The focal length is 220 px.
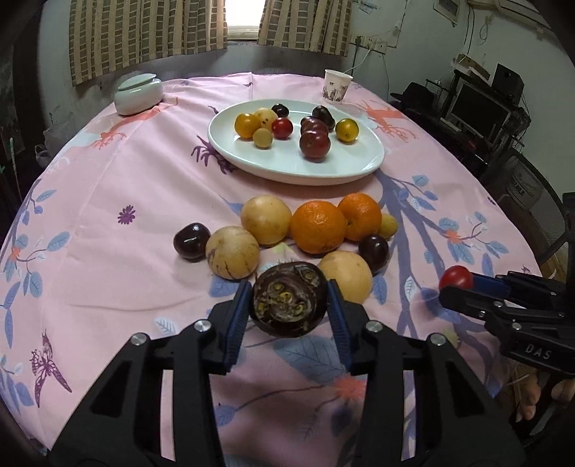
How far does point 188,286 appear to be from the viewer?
15.9 cm

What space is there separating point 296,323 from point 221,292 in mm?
82

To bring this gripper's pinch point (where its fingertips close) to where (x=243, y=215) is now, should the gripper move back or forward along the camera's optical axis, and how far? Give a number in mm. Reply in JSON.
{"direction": "forward", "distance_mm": 55}

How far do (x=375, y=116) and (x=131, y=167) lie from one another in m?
0.51

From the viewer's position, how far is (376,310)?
0.16m

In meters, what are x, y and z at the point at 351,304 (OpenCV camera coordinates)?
(0.029, 0.035, 0.095)

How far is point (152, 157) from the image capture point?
26.7cm

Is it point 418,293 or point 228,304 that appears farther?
point 418,293

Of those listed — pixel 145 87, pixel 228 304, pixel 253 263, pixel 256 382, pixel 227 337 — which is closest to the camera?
pixel 227 337

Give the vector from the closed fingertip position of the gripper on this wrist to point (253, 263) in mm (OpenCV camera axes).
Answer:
(-25, -9, 31)

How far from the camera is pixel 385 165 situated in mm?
314

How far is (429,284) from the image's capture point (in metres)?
0.18

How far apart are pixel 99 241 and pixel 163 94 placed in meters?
0.50

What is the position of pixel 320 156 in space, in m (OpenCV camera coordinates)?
(0.043, -0.093, 0.274)

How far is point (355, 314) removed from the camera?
8.8 centimetres

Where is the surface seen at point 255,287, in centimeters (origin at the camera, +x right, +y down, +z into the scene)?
(-1.7, 3.1, 11.1)

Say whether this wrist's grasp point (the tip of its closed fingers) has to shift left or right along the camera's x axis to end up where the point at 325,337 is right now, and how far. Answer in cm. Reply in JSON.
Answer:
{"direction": "right", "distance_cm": 2.8}

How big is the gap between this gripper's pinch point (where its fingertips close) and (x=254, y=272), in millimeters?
53

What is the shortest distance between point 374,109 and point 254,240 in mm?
517

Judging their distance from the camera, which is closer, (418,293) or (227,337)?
(227,337)

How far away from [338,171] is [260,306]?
0.22 meters

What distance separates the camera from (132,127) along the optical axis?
33.5cm

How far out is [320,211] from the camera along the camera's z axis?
0.18 metres

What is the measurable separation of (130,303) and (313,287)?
149 mm

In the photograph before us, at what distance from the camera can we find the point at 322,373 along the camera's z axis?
0.410ft

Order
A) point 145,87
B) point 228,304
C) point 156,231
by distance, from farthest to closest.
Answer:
point 145,87 → point 156,231 → point 228,304

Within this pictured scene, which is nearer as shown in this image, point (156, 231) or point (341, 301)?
point (341, 301)
